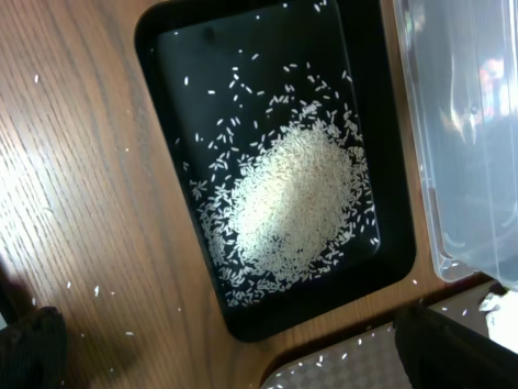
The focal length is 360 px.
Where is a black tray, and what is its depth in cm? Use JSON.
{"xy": [194, 33], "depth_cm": 27.7}
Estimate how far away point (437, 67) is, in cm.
30.2
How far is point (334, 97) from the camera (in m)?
0.315
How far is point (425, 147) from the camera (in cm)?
34.2
